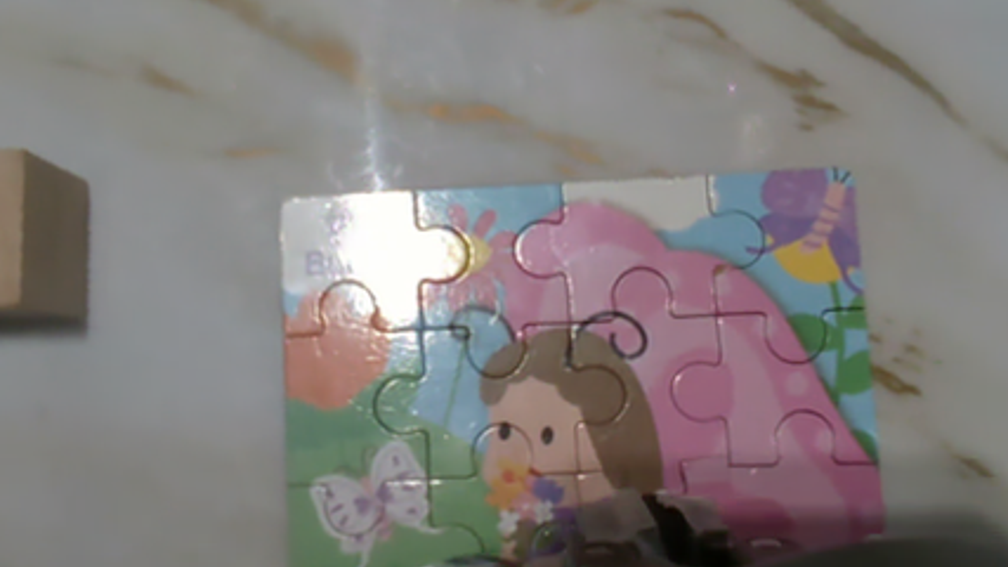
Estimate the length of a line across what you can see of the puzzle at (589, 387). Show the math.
True size ≈ 12.0 cm
Edge pixels: (286, 411), (870, 365)
Apparent size = sqrt((870 - 286)^2 + (411 - 365)^2) = 586 px
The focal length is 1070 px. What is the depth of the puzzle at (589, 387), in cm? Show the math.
Distance from the camera = focal length * true size / apparent size = 1070 * 12.0 / 586 = 21.9 cm
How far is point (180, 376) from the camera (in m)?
0.23
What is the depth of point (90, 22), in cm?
23.3
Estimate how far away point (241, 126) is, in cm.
23.0
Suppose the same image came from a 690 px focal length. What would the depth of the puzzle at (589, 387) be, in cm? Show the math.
Distance from the camera = focal length * true size / apparent size = 690 * 12.0 / 586 = 14.1 cm
